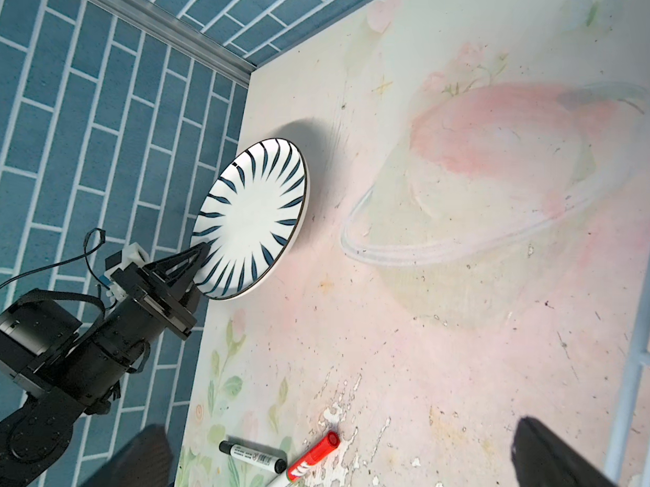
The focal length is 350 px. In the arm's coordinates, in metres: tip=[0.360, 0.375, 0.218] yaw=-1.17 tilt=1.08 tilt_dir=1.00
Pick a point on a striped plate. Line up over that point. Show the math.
Striped plate: at (249, 219)
Where the gripper would land: (564, 400)
Gap right in the picture: about -0.308 m
Gap up in the picture: about 0.193 m
Picture right, in the arm's axes = (cos(yaw), sin(yaw)) = (cos(-1.17), sin(-1.17)) = (0.390, -0.921)
Picture up, in the arm's axes = (-sin(yaw), cos(yaw)) = (0.921, 0.390)
Move = gap right * picture right + gap up * picture up = -0.308 * (0.390, -0.921) + 0.193 * (0.921, 0.390) = (0.058, 0.359) m
New position = tip + move = (0.360, 0.375) + (0.058, 0.359) = (0.418, 0.734) m
Length of the move = sqrt(0.058^2 + 0.359^2) = 0.364 m
Already lined up (within 0.02 m)? 0.364 >= 0.02, so no
